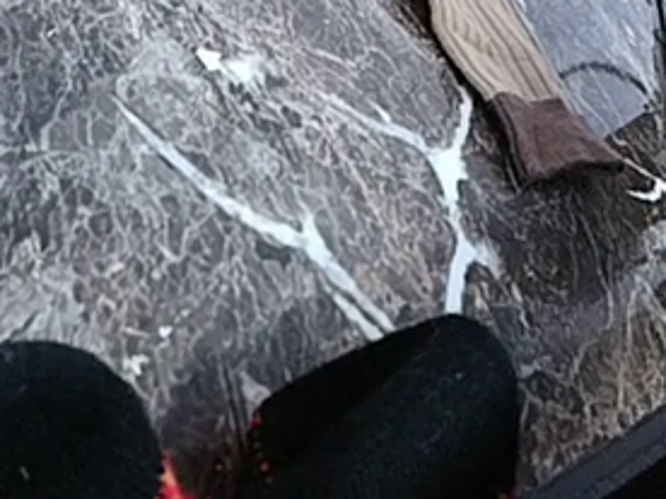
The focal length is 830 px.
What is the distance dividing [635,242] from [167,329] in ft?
0.717

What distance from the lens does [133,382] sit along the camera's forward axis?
4.81 inches

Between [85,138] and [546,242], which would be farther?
[546,242]

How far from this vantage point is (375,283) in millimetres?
175

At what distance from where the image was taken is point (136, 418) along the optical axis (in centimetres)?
9.1

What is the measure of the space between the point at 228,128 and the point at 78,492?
0.097 m

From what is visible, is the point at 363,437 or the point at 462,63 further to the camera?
the point at 462,63

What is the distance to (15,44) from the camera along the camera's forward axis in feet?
0.455

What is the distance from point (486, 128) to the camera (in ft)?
0.820

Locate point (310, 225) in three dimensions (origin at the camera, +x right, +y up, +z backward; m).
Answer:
(-0.005, 0.005, -0.169)

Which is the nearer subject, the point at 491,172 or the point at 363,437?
the point at 363,437

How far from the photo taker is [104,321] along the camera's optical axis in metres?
0.124

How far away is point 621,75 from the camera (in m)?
0.400

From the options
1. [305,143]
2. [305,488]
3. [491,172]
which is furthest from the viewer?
[491,172]

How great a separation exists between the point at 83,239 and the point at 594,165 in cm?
20.0

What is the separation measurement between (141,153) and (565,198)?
0.166 meters

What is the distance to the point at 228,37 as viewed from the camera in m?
0.183

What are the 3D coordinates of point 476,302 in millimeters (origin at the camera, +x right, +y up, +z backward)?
(35, -13, -199)

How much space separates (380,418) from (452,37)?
0.177m

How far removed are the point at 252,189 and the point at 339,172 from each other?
29mm

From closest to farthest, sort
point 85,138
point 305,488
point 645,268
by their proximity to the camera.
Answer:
point 305,488 → point 85,138 → point 645,268

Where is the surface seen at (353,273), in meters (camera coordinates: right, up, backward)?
(0.004, -0.005, -0.172)

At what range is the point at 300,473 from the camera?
103 mm
